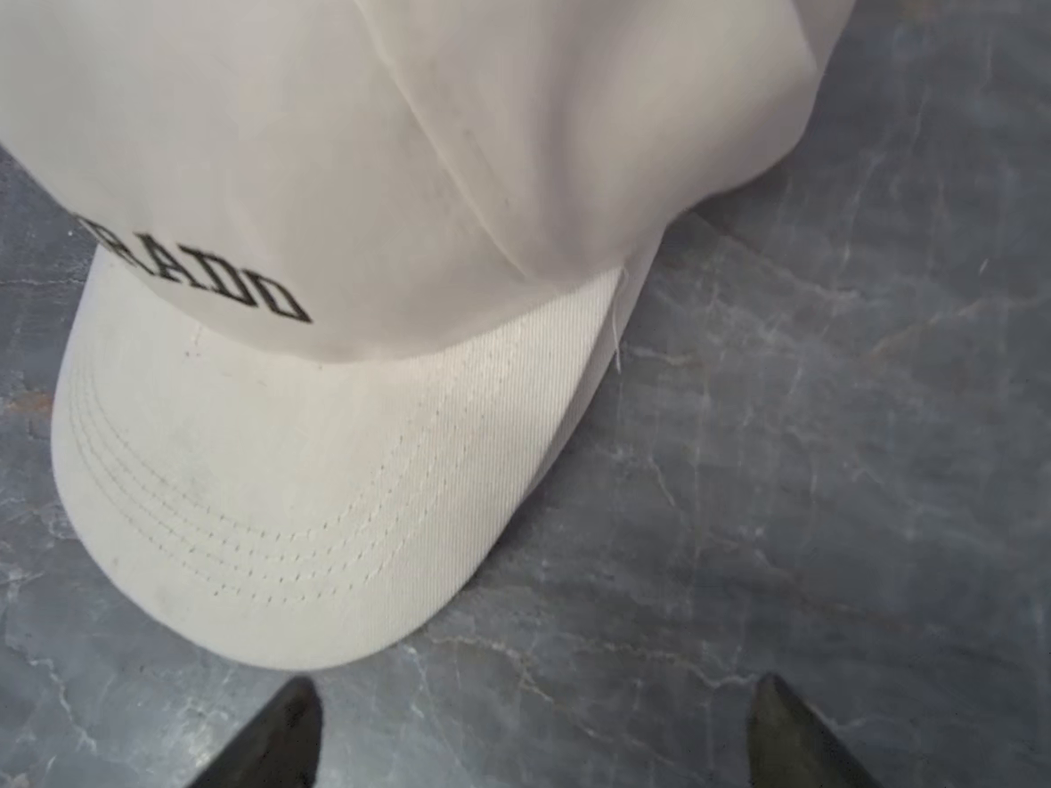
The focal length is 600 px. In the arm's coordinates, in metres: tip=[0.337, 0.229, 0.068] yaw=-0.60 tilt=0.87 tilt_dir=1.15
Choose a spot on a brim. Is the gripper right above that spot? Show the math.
Brim: pixel (289, 499)
Where the gripper would land: (575, 690)
Error right in the image ≈ -0.072 m
Error up in the image ≈ 0.042 m
Image right, in the arm's axes = (cos(yaw), sin(yaw)) = (cos(-0.60), sin(-0.60)) = (0.825, -0.565)
Image up, in the arm's axes = (-sin(yaw), cos(yaw)) = (0.565, 0.825)
Move = error right · image right + error up · image up = -0.072 · (0.825, -0.565) + 0.042 · (0.565, 0.825) = (-0.036, 0.075) m
Target = tip + move = (0.337, 0.229) + (-0.036, 0.075) = (0.301, 0.304) m
Distance to move = √((-0.036)² + 0.075²) = 0.083 m
Lined up (within 0.02 m)? 0.083 ≥ 0.02, so no
